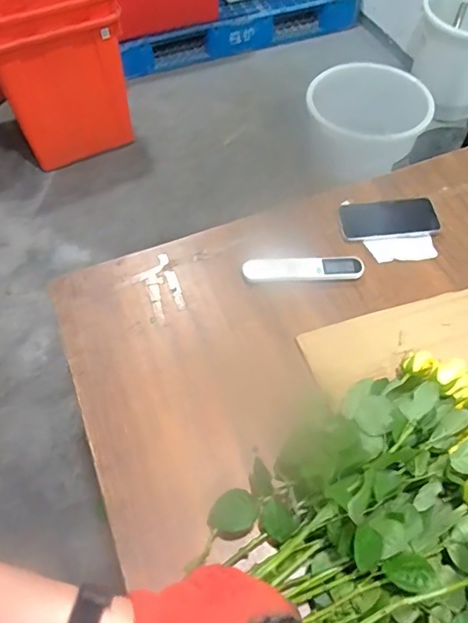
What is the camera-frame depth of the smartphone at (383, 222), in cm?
80.8
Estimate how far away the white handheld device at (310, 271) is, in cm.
73.7
